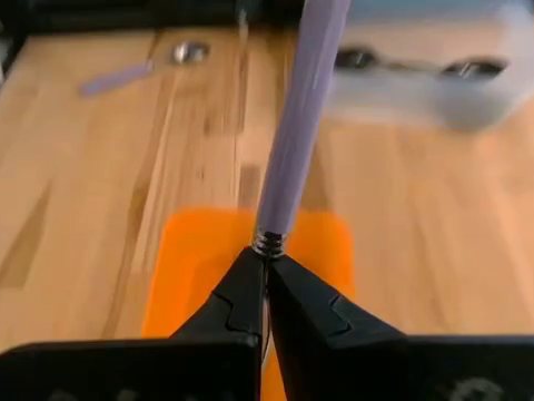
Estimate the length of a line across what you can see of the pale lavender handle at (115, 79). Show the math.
Real size ≈ 9.2 cm
Edge pixels: (81, 90), (153, 68)
Size in pixels = √((153 - 81)² + (90 - 68)²) = 75 px
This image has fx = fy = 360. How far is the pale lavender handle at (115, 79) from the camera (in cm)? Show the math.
Distance from the camera = focal length · real size / size in pixels = 360 · 9.2 / 75 = 44.2 cm
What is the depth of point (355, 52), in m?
0.402
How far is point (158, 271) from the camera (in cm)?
30.6
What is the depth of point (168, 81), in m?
0.427
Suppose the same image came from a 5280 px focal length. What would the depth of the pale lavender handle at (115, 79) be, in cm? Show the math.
Distance from the camera = focal length · real size / size in pixels = 5280 · 9.2 / 75 = 647.7 cm
